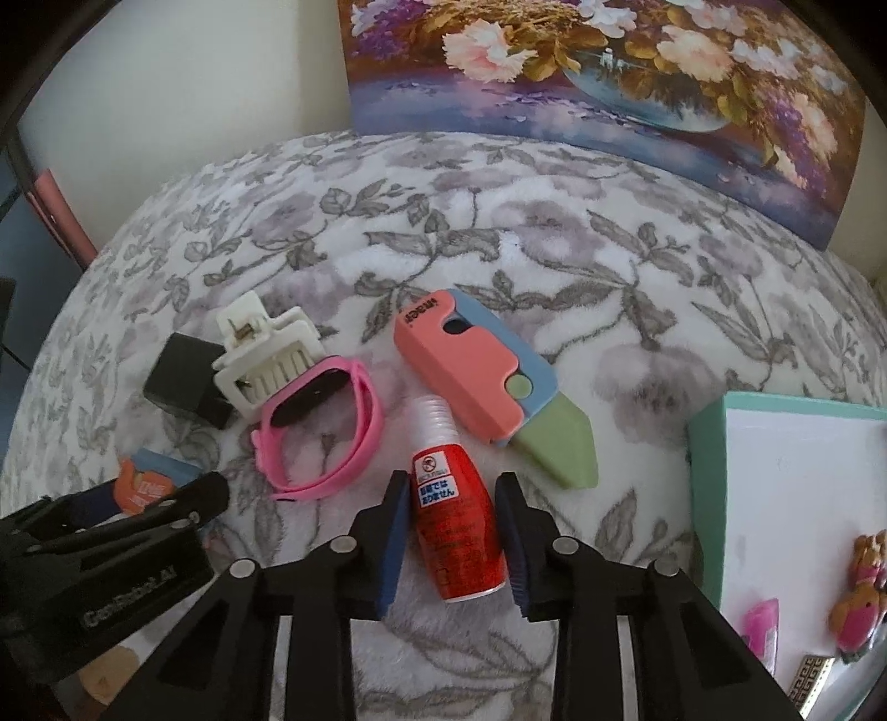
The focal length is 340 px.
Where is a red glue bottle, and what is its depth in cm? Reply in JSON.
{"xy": [455, 524], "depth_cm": 10.3}
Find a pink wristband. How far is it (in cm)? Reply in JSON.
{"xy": [322, 433], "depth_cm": 14.4}
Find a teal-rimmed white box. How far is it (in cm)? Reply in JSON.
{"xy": [710, 444], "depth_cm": 10.6}
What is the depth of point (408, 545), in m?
0.121
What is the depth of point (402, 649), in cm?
10.2
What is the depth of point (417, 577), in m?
0.115
